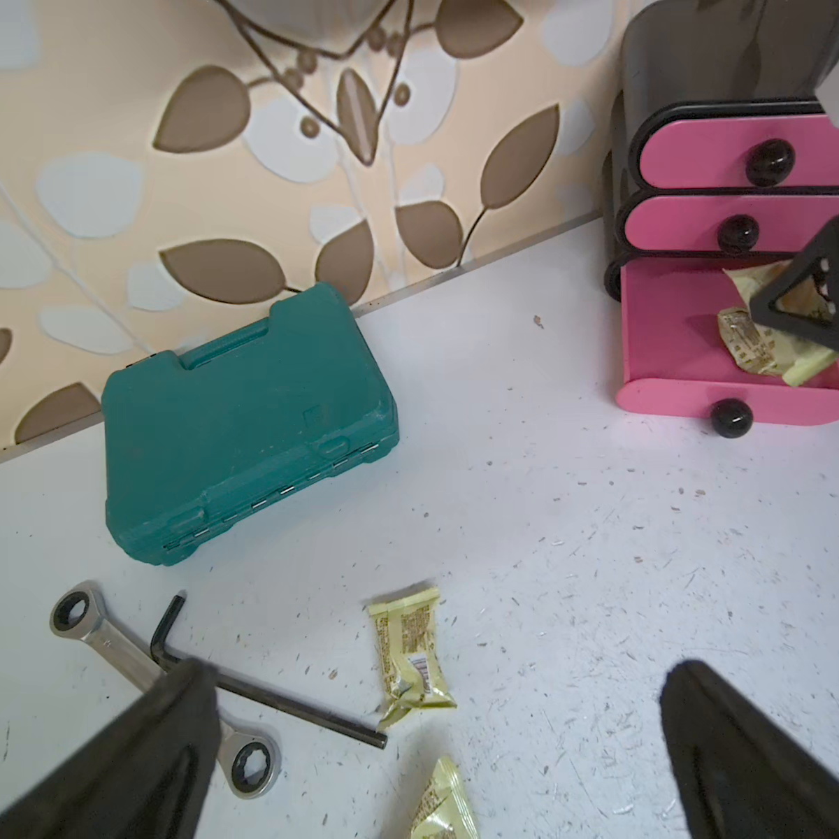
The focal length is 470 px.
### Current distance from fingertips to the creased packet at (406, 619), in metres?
approx 0.258 m

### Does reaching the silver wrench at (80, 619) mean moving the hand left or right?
Looks like left.

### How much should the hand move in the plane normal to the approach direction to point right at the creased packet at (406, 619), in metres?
To line the gripper up with the creased packet at (406, 619) in its own frame, it should move 0.027 m left and 0.186 m down.

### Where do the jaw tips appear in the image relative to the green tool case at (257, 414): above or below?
In the image, the jaw tips are below the green tool case at (257, 414).

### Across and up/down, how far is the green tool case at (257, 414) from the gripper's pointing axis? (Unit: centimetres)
It's 16.0 cm left and 9.2 cm down in the gripper's frame.

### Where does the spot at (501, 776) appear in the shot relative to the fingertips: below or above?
The spot at (501, 776) appears below the fingertips in the shot.

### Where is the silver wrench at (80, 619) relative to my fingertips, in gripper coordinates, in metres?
In the gripper's own frame, the offset from the fingertips to the silver wrench at (80, 619) is 0.288 m left, 0.213 m down and 0.201 m forward.

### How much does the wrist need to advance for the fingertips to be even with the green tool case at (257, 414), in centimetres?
29.7 cm ahead.

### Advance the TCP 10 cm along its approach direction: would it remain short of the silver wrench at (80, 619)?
yes

